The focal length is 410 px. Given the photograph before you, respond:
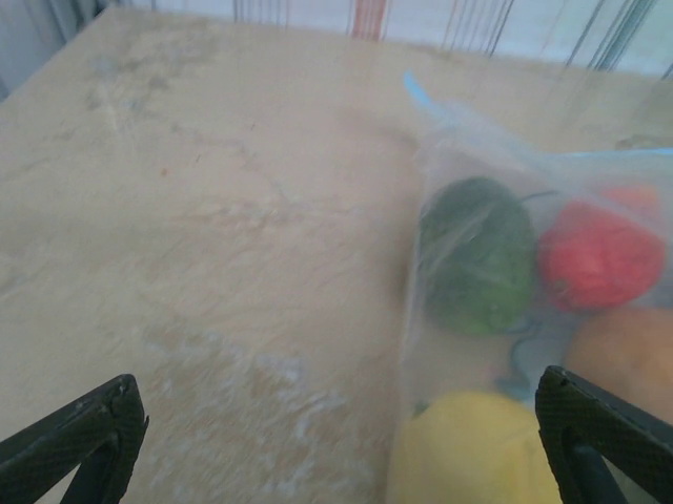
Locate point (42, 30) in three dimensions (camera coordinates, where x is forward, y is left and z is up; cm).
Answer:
(37.5, 26.8, 20.2)

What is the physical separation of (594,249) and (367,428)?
11.7 centimetres

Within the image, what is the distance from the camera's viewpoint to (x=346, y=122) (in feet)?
0.993

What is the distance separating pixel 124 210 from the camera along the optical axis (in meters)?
0.225

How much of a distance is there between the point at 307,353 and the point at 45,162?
199 mm

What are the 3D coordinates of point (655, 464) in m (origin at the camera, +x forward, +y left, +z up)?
(0.060, -0.048, -0.032)

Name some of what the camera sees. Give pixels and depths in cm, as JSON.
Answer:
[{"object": "bag", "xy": [463, 169], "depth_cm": 27.9}]

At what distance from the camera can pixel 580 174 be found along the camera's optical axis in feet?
0.946

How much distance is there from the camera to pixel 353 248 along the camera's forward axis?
0.223m

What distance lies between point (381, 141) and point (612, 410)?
0.806 ft

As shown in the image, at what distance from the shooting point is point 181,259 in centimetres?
20.7

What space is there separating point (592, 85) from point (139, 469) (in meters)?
0.462

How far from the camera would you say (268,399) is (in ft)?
0.547

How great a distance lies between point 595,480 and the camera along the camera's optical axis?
7.6 cm

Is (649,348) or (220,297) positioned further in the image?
(220,297)

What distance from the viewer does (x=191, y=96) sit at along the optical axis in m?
0.305

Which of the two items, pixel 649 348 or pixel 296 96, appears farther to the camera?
pixel 296 96

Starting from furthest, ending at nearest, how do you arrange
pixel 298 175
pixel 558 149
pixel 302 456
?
pixel 558 149 → pixel 298 175 → pixel 302 456
